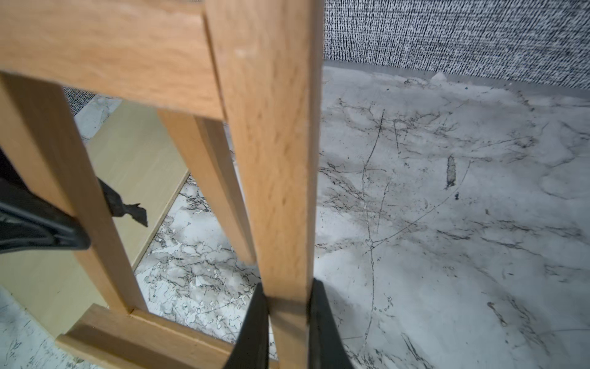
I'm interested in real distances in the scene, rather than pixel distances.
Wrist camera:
Operator: distance between the point at (362, 204) and the point at (69, 158)?
Robot: The point at (362, 204) and the point at (69, 158) are 0.264m apart.
Operator: Distance of the point at (266, 268) from the lens?
Robot: The distance between the lens and the point at (266, 268) is 0.071m.
Operator: What's the depth of the point at (69, 158) in this frame?
Robot: Relative to the camera, the point at (69, 158) sits at a depth of 0.089m.
Operator: Which would the camera see as farther away: the point at (60, 358) or the point at (417, 304)?
Robot: Of the two, the point at (60, 358) and the point at (417, 304), the farther is the point at (60, 358).
Operator: Which is nearest the camera out of the point at (362, 204) and the point at (337, 148)?
Robot: Between the point at (362, 204) and the point at (337, 148), the one that comes first in depth is the point at (362, 204).
Operator: What is the distance between the camera and the point at (362, 73)?
Robot: The distance from the camera to the point at (362, 73) is 0.371m.
